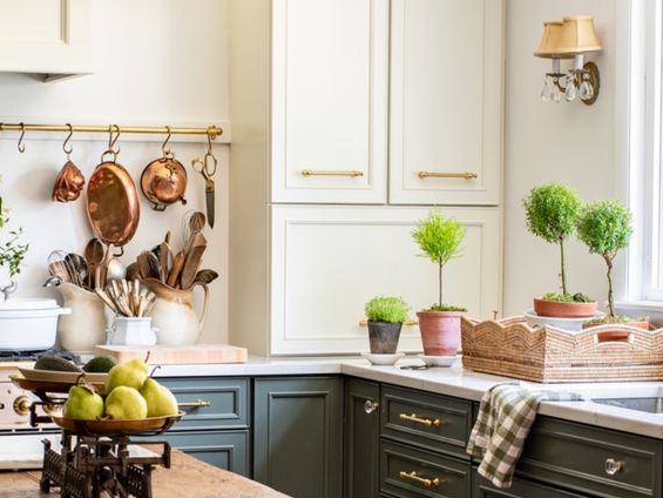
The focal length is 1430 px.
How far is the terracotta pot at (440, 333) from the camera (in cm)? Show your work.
Endpoints: (440, 309), (440, 357)
Real span ≈ 14.6 cm
Span in the image = 357 - 309 = 48 px
Depth = focal length × real span / span in the image = 1430 × 14.6 / 48 = 435.0 cm
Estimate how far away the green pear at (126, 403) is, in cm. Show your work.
Endpoints: (105, 404), (147, 404)
Real span ≈ 7.0 cm
Span in the image = 147 - 105 = 42 px
Depth = focal length × real span / span in the image = 1430 × 7.0 / 42 = 238.3 cm
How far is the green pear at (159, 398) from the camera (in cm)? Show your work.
Endpoints: (153, 379), (153, 418)
Real span ≈ 6.7 cm
Span in the image = 418 - 379 = 39 px
Depth = focal length × real span / span in the image = 1430 × 6.7 / 39 = 245.7 cm
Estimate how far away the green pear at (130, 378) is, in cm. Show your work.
Endpoints: (107, 376), (149, 376)
Real span ≈ 7.1 cm
Span in the image = 149 - 107 = 42 px
Depth = focal length × real span / span in the image = 1430 × 7.1 / 42 = 241.7 cm
